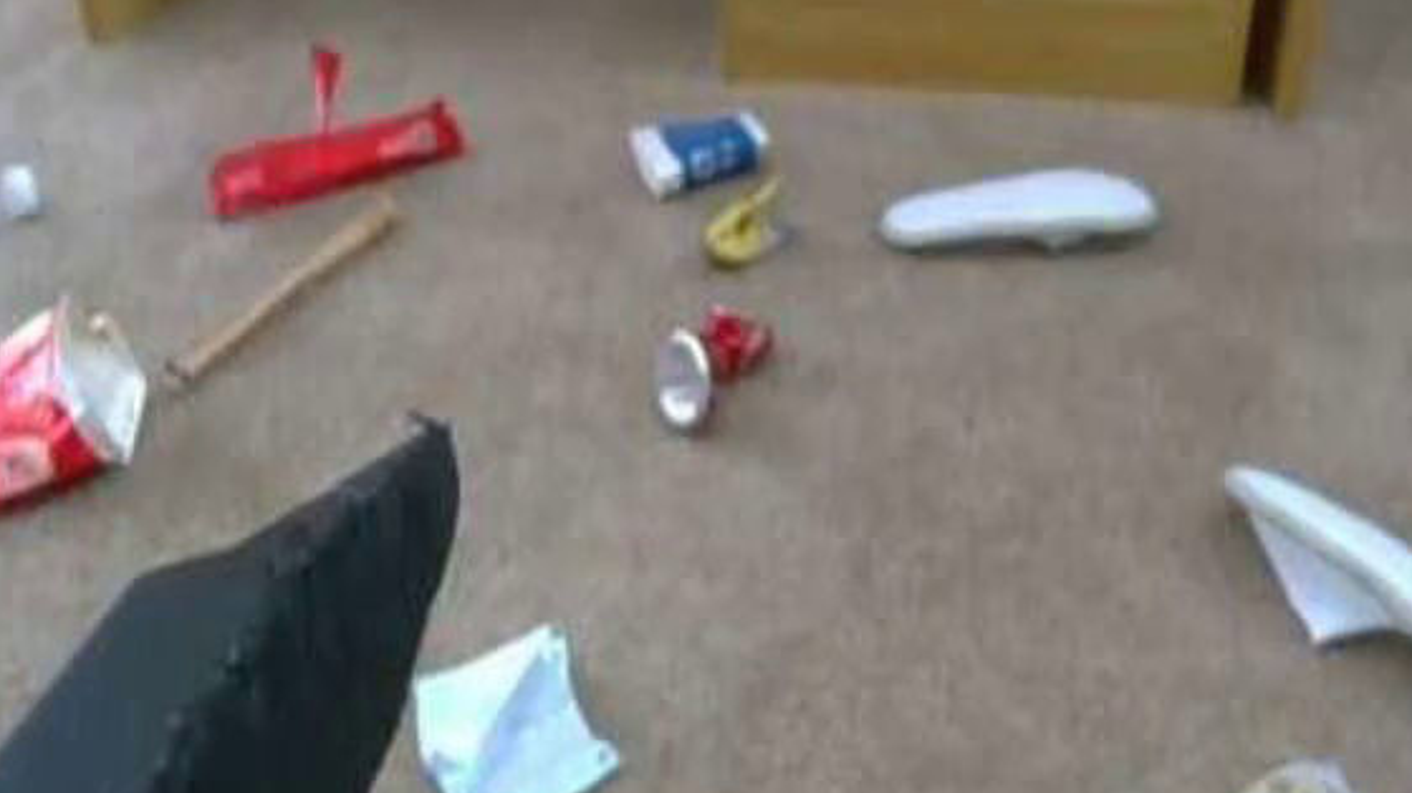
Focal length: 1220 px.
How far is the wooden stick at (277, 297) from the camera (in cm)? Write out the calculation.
Actual span ≈ 23.7 cm
Opposite edges: (167, 382), (396, 207)
Span in the image = √((396 - 167)² + (382 - 207)²) = 288 px
Distance from the camera = focal length × actual span / span in the image = 1220 × 23.7 / 288 = 100.4 cm
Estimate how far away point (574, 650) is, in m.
0.724
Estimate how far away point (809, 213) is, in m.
1.120
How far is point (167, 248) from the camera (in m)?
1.023
